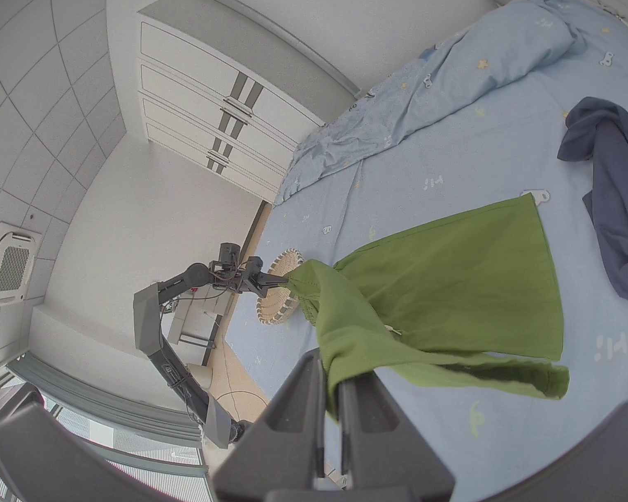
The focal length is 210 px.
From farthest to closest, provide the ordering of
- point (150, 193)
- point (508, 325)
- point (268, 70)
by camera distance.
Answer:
point (150, 193)
point (268, 70)
point (508, 325)

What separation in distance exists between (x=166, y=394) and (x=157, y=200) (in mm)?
3208

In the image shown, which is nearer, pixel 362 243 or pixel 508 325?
pixel 508 325

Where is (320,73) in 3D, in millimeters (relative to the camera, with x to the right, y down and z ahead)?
(36, -1331, 1306)

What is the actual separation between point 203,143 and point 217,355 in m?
3.047

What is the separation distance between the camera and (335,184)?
0.848 m

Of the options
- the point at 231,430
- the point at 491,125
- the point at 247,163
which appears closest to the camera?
the point at 491,125

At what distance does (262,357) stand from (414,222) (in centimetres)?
71.3

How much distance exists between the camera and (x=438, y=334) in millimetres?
291

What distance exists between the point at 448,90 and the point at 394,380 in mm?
704

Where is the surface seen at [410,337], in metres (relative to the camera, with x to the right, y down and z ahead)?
(0.159, 0.146, 0.323)

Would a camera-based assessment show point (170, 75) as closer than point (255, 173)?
Yes

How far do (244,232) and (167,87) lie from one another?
265.5 centimetres

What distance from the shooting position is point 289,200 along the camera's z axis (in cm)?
128.0

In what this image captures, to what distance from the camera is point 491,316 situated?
24.3 cm

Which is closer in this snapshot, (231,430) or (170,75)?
(231,430)

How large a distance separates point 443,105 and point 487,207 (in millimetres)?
360

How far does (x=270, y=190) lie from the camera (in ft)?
7.904

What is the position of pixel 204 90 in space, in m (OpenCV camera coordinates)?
(-0.814, -1.155, 1.218)

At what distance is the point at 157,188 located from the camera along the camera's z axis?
9.724 ft

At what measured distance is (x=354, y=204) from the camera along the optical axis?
0.681 metres

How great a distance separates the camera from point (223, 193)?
3.216 metres

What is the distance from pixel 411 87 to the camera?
1.759 ft
